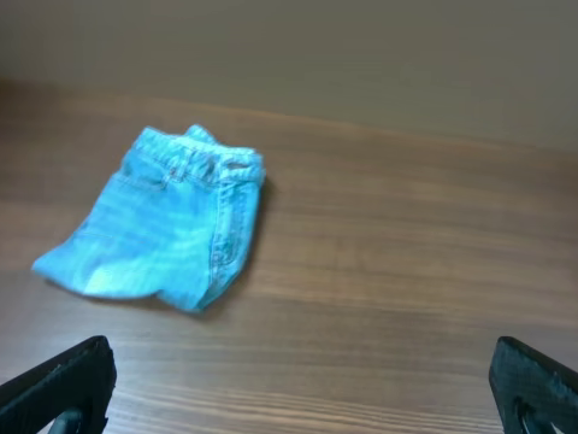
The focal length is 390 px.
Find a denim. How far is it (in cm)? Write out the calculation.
Location: (158, 242)
Opposite edges: (111, 298), (236, 147)
Apparent size = √((236 − 111)² + (298 − 147)²) = 196 px
Actual size ≈ 26.2 cm
Depth = focal length × actual size / apparent size = 390 × 26.2 / 196 = 52.1 cm
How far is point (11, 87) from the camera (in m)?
0.69
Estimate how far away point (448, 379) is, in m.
0.47
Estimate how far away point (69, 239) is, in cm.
49.0
